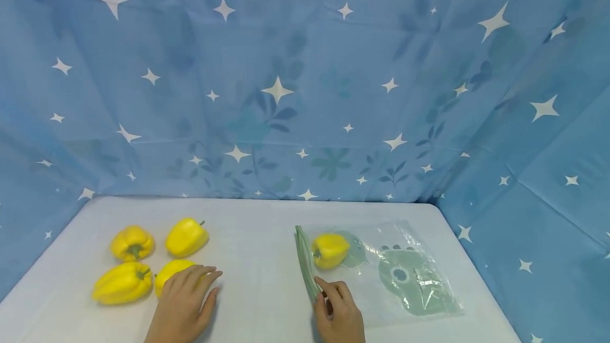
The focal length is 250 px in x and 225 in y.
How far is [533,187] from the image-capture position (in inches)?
20.09

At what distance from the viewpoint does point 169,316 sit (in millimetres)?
386

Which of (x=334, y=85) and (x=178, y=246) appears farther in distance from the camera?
(x=178, y=246)

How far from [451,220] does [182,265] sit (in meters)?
0.694

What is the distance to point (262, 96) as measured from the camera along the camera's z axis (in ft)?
1.627

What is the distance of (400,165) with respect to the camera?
0.674 metres

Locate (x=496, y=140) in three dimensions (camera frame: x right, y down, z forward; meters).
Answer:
(0.458, -0.081, 0.608)

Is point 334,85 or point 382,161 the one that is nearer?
point 334,85

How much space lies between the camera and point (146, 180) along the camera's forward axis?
649mm

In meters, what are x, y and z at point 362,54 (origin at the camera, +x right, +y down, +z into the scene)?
(0.101, -0.229, 0.442)

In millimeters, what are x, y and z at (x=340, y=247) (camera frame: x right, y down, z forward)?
(84, 199, 590)

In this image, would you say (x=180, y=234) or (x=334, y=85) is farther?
(x=180, y=234)

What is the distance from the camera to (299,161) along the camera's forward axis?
2.060 feet

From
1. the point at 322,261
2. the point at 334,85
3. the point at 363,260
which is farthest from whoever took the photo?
the point at 363,260

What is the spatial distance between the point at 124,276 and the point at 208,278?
163 millimetres

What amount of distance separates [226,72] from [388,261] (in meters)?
0.581

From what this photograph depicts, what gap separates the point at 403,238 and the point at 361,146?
0.966 feet

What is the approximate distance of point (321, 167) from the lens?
64.5 centimetres

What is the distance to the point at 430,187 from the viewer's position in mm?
750

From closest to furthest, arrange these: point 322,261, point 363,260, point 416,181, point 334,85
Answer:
point 334,85 → point 322,261 → point 363,260 → point 416,181

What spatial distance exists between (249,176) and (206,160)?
0.385ft

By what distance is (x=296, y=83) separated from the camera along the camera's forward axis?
1.566ft

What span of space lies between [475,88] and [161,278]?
2.427 feet
